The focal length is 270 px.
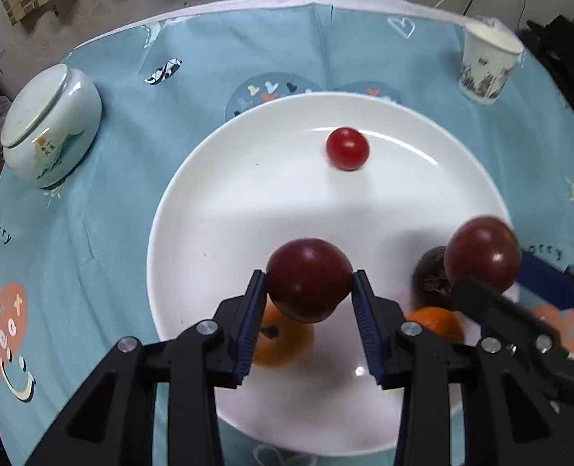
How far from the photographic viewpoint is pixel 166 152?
8.54 inches

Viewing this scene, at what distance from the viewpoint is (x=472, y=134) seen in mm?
216

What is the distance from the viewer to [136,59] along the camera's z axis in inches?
10.68

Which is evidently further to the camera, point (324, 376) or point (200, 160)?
point (200, 160)

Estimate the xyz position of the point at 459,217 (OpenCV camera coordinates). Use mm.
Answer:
(134, -9, 183)

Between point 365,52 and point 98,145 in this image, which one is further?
point 365,52

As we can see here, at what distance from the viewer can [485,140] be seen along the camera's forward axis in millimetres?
213

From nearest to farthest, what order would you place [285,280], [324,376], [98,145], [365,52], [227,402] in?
[285,280] < [227,402] < [324,376] < [98,145] < [365,52]

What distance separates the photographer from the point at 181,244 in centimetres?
17.5

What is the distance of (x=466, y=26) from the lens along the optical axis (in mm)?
178

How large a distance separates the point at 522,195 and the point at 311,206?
8.36 inches

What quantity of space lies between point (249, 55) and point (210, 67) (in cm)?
4.6

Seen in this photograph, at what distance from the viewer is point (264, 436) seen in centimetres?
12.1

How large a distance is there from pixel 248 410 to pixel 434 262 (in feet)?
0.472

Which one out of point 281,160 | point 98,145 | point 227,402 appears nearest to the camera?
point 227,402

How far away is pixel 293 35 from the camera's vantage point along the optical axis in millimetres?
263

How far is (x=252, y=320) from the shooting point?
94 mm

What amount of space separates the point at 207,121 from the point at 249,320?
19.7 cm

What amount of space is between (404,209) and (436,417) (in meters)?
0.168

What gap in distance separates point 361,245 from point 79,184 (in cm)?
26.4

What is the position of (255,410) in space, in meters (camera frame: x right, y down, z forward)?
(-0.020, 0.105, 0.137)

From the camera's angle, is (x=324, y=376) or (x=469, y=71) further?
(x=469, y=71)

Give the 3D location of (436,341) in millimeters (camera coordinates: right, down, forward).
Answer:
(44, 34, 70)
